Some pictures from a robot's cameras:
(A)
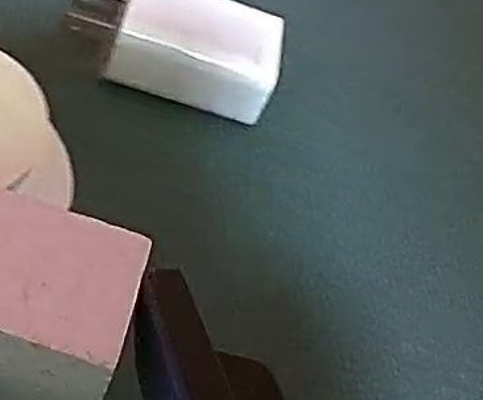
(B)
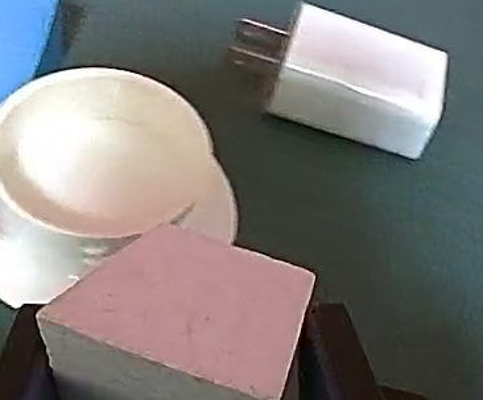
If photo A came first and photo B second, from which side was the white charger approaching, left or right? Left
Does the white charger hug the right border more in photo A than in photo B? No
